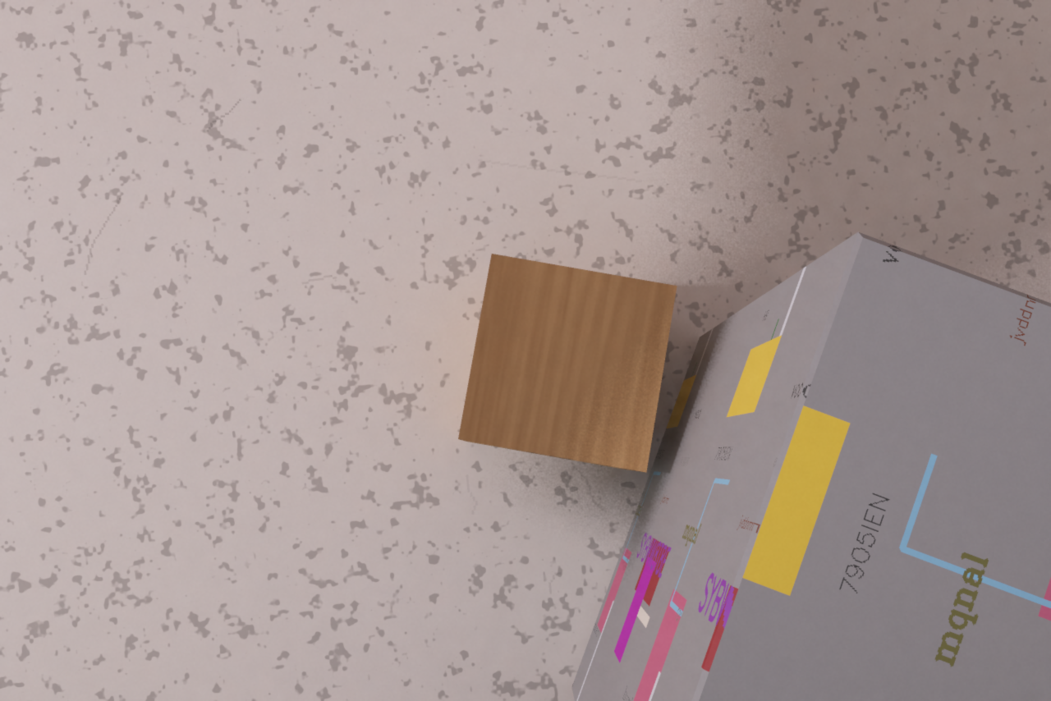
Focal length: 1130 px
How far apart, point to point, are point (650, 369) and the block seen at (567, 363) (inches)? about 0.8 inches
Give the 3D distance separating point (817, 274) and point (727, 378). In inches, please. about 2.2 inches
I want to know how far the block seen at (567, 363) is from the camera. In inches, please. about 10.8 inches
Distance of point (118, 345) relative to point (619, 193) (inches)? about 5.9 inches
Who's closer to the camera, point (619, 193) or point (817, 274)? point (817, 274)
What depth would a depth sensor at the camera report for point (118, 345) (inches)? about 12.6 inches
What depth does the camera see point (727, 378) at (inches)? about 9.5 inches
